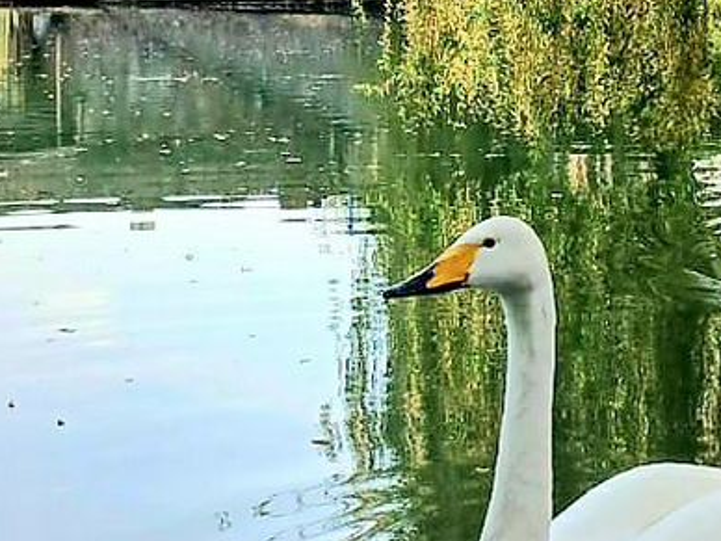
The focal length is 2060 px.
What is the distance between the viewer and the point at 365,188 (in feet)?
47.5

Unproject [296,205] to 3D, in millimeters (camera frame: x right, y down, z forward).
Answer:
(-423, -430, 13659)

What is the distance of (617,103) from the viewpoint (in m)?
8.28

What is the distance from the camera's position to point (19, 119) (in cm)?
1965

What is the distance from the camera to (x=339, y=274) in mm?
10922

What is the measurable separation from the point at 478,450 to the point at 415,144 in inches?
385

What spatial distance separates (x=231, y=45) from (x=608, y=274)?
20513 mm

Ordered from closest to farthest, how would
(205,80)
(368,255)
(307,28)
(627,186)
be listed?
(368,255), (627,186), (205,80), (307,28)

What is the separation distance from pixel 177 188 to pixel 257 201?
0.88 metres

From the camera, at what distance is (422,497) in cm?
680

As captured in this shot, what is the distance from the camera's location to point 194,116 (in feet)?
65.6

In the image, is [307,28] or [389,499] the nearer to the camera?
[389,499]

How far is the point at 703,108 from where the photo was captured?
26.6ft

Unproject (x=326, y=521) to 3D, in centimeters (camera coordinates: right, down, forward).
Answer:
(-11, 79, 653)

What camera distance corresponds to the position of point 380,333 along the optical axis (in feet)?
30.8

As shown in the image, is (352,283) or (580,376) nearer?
(580,376)

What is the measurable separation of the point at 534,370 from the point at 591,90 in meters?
3.21

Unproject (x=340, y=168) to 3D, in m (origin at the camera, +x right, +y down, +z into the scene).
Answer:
(-0.15, -0.78, 15.67)

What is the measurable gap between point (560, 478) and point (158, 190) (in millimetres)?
7841

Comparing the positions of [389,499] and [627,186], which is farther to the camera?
[627,186]

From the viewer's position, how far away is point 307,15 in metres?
39.8

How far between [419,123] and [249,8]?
24.4 meters

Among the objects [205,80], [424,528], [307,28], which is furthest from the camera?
[307,28]
